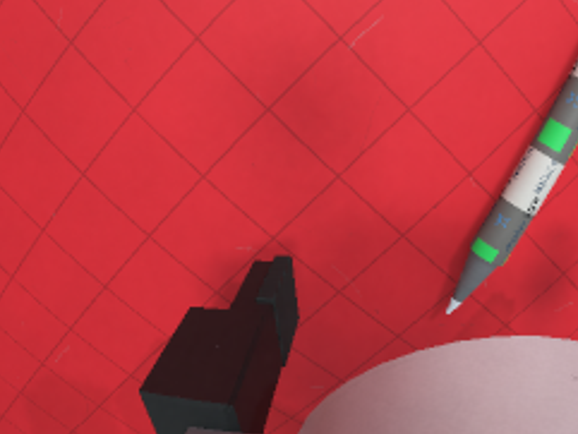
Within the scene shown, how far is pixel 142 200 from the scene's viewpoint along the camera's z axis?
0.184m

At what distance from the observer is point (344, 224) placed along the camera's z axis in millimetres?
184

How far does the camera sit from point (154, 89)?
6.55 inches

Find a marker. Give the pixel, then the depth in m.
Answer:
(545,154), 0.155 m

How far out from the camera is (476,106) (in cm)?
16.3

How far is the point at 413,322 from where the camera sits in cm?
20.2

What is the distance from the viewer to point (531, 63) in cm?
15.5

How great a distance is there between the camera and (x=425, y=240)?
18.6 cm
